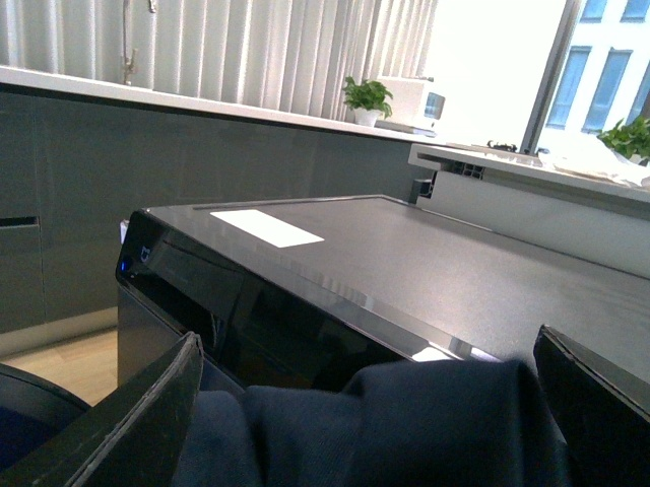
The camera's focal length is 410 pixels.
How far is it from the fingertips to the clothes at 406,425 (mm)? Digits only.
28
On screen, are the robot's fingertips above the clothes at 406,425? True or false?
true
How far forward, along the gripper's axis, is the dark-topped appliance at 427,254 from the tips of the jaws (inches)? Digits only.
14.5
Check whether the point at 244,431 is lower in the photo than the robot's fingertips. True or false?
true
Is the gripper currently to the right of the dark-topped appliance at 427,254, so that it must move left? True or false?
false
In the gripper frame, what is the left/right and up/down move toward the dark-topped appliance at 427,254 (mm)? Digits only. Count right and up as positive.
[121, -196]
